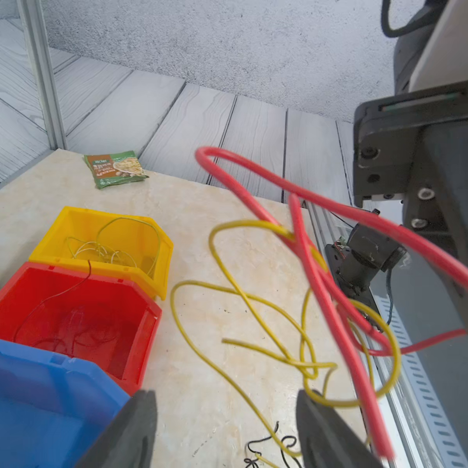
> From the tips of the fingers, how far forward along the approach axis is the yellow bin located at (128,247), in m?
Approx. 0.347 m.
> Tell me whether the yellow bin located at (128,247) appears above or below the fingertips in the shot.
Above.
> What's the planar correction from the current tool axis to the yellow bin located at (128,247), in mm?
Left: 159 mm, then down: 120 mm.
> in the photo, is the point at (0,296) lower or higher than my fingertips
Higher.
